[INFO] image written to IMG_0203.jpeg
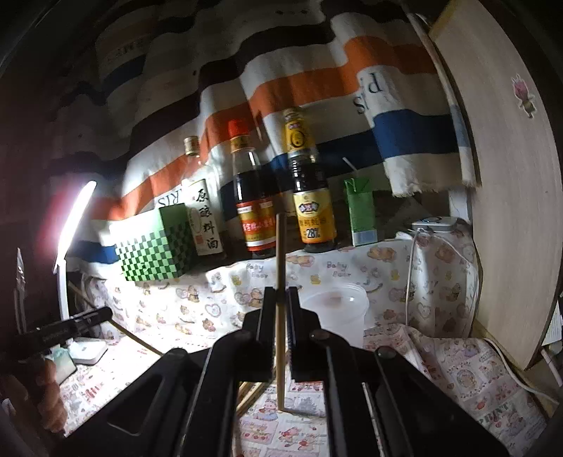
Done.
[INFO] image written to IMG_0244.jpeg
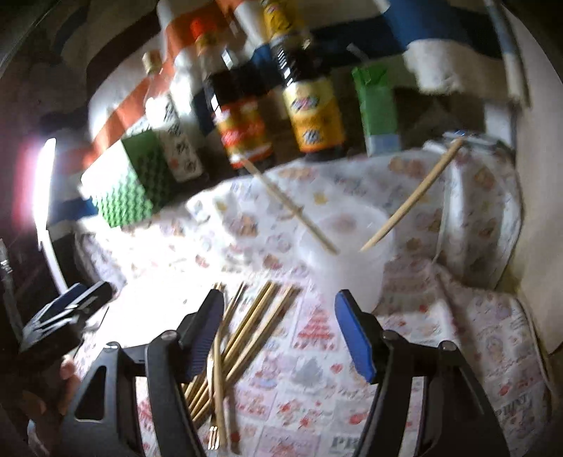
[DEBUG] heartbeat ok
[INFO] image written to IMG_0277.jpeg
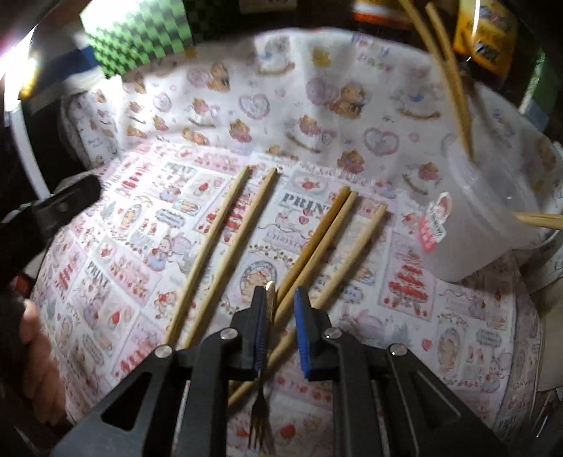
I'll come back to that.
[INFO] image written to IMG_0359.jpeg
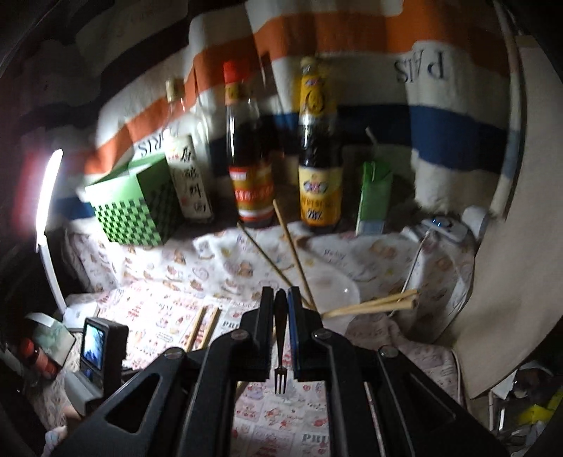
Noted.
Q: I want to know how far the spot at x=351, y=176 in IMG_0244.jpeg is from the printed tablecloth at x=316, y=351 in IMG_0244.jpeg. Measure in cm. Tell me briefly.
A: I get 20 centimetres.
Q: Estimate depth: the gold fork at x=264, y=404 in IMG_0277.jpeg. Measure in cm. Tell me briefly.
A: Depth: 12 centimetres.
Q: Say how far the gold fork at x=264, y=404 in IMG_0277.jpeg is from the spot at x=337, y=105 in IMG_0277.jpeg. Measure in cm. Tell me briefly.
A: Roughly 25 centimetres in a straight line.
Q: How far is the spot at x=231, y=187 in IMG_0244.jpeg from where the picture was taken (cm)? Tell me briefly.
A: Depth: 27 centimetres.
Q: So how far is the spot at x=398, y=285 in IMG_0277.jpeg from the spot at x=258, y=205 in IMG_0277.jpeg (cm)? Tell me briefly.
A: Roughly 14 centimetres in a straight line.
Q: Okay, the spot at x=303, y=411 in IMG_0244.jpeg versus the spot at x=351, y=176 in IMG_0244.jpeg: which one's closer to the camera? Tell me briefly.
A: Going with the spot at x=303, y=411 in IMG_0244.jpeg.
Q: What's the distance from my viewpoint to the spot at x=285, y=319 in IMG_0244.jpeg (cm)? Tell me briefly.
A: Close to 25 centimetres.
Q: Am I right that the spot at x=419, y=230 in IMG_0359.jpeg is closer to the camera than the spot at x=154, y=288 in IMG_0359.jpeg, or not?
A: Yes
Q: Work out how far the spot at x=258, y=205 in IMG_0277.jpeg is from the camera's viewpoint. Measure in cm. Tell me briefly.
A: Estimated at 20 centimetres.
